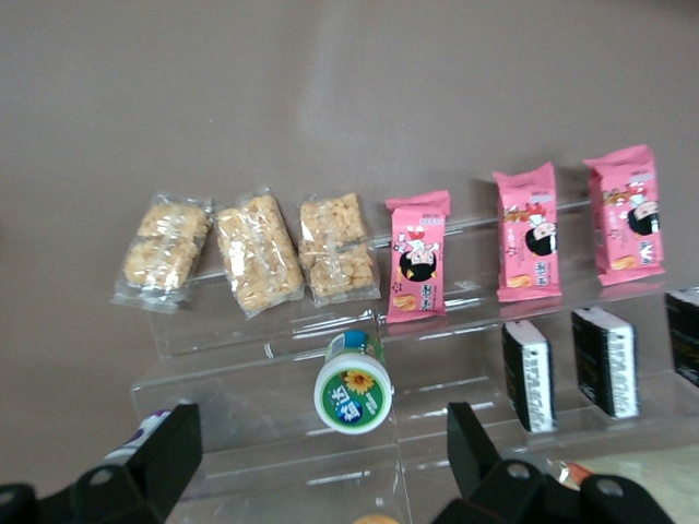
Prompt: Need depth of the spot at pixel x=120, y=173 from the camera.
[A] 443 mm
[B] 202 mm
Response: A

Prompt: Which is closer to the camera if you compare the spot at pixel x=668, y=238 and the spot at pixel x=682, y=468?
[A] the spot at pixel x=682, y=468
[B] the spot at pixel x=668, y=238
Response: A

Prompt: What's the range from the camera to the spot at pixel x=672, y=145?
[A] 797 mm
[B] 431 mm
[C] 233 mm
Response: B

